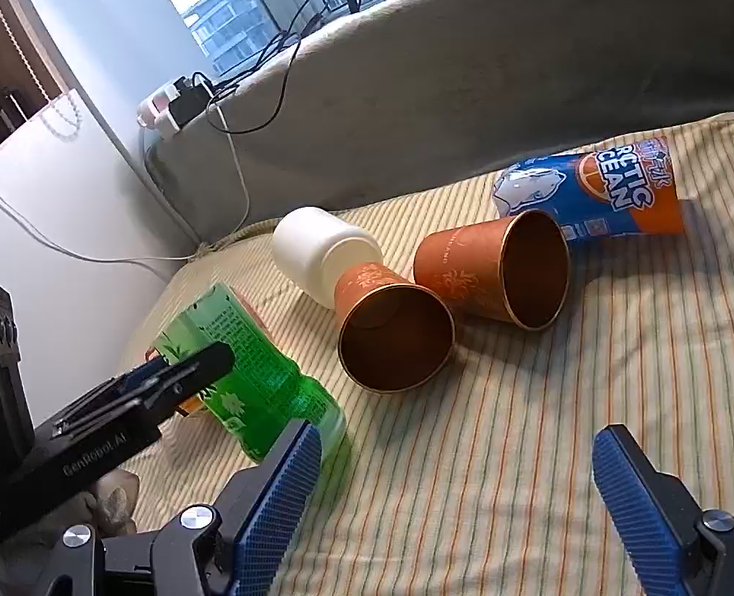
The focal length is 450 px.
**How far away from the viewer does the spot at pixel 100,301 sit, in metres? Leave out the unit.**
0.646

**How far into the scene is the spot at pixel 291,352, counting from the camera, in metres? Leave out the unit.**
0.391

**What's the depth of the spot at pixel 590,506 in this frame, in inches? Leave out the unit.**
6.7

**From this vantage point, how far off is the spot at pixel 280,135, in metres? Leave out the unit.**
0.547

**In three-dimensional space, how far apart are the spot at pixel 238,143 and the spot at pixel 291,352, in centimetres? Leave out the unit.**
33.7

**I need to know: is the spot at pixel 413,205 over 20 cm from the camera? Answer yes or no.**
Yes.

